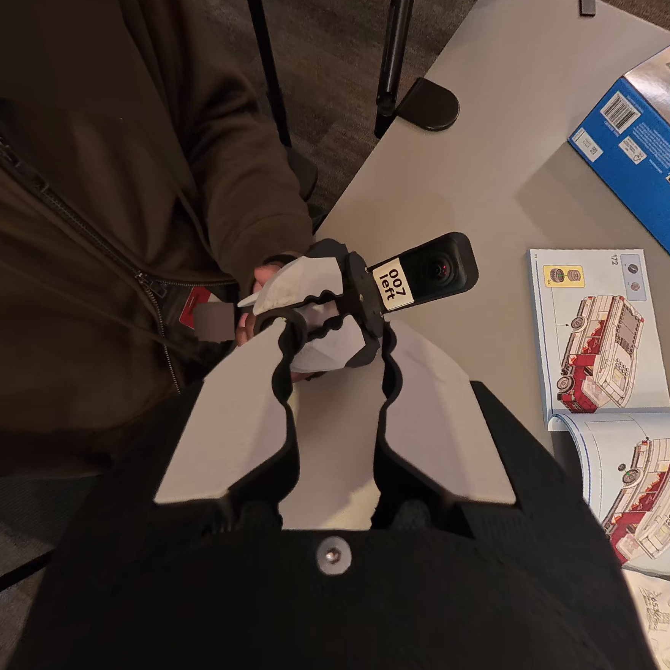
I want to know how far the printed sheet @ (666, 631) is from the camera.
1: 0.121 m
2: 0.255 m
2
What depth would a depth sensor at the camera report for the open instruction booklet @ (595, 335)?
1: 0.321 m
2: 0.220 m
1
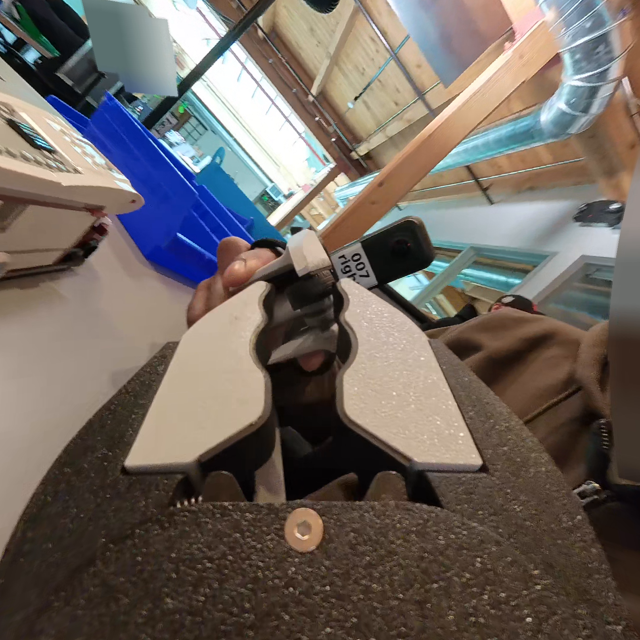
I want to know how far the blue bin @ (170, 189) is from the camera.
1: 0.194 m
2: 0.381 m
2
What depth would a depth sensor at the camera report for the white toy camper @ (2, 189)?
1: 0.070 m
2: 0.127 m
2
